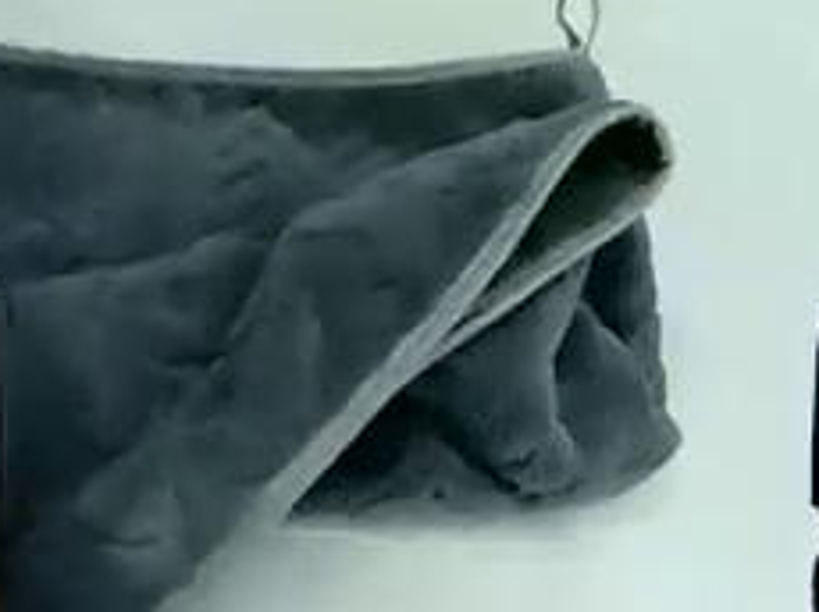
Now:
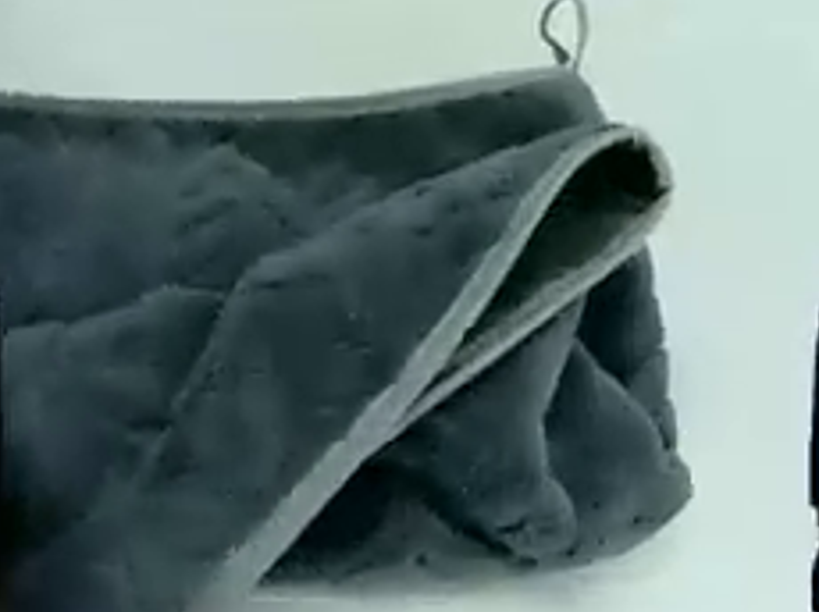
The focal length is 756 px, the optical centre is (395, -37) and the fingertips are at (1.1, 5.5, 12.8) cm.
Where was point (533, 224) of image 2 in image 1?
[549, 189]
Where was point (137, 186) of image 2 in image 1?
[175, 145]
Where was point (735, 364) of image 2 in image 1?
[730, 345]
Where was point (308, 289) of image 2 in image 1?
[344, 239]
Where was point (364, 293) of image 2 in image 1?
[396, 244]
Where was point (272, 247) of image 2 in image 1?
[308, 202]
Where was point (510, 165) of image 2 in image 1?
[527, 135]
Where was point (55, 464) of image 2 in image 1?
[105, 396]
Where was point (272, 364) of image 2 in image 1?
[312, 306]
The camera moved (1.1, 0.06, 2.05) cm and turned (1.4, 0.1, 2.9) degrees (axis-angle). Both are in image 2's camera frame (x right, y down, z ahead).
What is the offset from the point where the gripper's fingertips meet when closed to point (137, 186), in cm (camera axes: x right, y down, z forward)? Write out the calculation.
Same point in image 1: (175, 145)
Lens distortion: too large to triangulate
Depth by eye: about 25.6 cm
Right of the camera: about -9.4 cm
Down from the camera: about 8.2 cm
From the fingertips = (right, down, depth) - fingertips = (-9.4, 8.2, 25.6) - (1.1, 5.5, 12.8) = (-10.5, 2.7, 12.8) cm
Is that point where the fingertips would close? no
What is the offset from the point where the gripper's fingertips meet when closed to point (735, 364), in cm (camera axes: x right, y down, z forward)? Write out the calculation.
Same point in image 1: (730, 345)
Lens distortion: too large to triangulate
Depth by eye: about 20.1 cm
Right of the camera: about 11.0 cm
Down from the camera: about 13.0 cm
From the fingertips = (right, down, depth) - fingertips = (11.0, 13.0, 20.1) - (1.1, 5.5, 12.8) = (9.9, 7.5, 7.3) cm
Is that point where the fingertips would close? no
